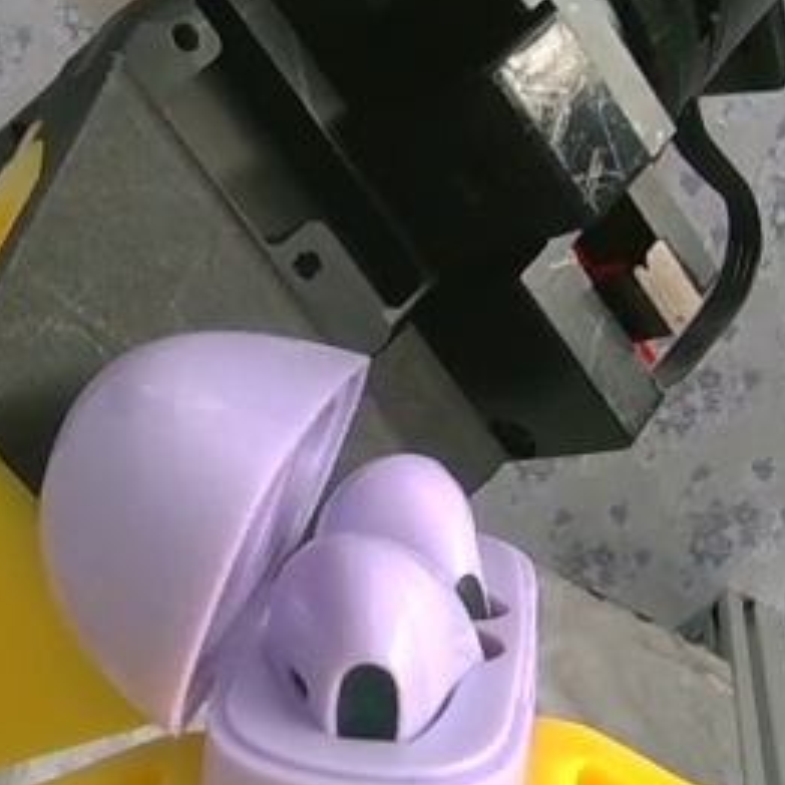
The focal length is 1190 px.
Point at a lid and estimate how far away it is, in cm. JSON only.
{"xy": [193, 452], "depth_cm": 7.0}
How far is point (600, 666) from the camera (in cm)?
58.8
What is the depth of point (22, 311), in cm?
9.9
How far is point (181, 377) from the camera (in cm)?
7.5
